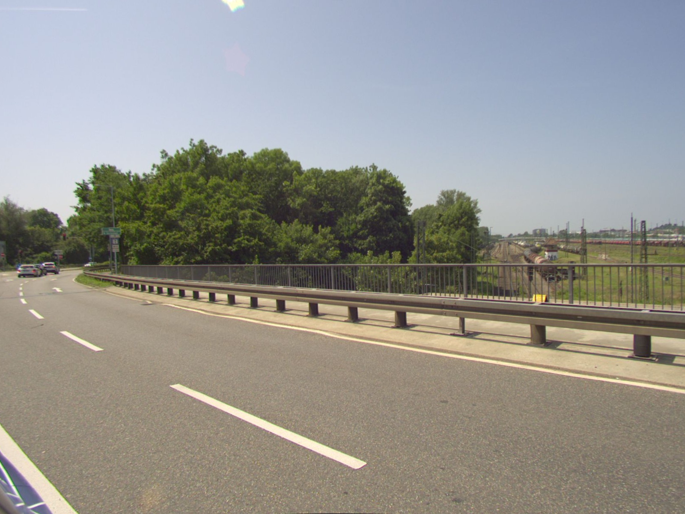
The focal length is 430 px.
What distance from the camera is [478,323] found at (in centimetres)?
803

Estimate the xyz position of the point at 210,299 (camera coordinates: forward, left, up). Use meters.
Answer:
(13.97, 4.32, -1.34)

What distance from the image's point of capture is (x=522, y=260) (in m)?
9.32

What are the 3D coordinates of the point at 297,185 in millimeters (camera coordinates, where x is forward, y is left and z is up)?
(58436, 6162, 9522)

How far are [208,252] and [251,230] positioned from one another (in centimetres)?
722

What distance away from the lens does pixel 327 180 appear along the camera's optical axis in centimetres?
6894

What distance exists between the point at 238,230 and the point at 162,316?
29.7 meters

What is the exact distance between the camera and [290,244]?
44801 millimetres

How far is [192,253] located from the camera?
3366 centimetres

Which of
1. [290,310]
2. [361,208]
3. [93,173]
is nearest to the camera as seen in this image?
[290,310]

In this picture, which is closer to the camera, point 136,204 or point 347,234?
point 136,204

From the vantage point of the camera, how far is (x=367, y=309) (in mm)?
10243

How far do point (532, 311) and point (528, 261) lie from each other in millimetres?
3180

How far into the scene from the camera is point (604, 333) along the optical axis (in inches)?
260

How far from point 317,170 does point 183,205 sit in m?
33.4

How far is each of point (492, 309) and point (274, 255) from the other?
3938cm

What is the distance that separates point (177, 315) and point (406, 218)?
2284 inches

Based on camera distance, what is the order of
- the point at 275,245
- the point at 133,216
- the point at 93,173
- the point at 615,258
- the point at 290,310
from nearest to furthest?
the point at 615,258
the point at 290,310
the point at 133,216
the point at 275,245
the point at 93,173

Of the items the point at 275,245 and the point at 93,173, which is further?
the point at 93,173

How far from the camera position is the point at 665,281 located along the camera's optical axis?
24.5 ft

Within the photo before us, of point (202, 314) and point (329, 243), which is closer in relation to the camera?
point (202, 314)

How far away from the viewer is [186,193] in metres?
43.0

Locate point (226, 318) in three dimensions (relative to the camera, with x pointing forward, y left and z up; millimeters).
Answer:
(10465, 2851, -1454)
